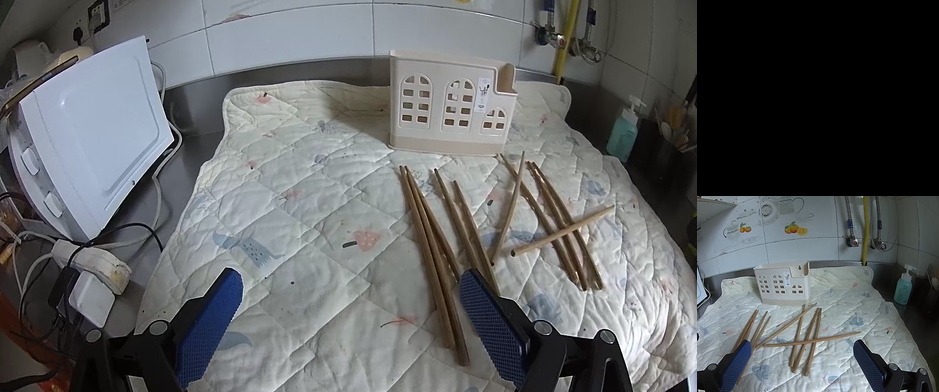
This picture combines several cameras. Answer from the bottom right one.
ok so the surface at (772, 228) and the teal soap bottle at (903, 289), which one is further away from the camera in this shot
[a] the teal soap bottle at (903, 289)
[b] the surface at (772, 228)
b
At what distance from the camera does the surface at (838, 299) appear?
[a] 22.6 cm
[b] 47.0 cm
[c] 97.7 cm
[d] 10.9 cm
b
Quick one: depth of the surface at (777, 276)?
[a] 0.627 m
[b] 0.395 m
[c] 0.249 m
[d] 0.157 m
b
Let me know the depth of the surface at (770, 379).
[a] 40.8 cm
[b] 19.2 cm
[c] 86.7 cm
b
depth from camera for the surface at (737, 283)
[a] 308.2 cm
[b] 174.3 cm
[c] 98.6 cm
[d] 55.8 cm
d
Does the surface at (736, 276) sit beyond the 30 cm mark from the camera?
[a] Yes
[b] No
a
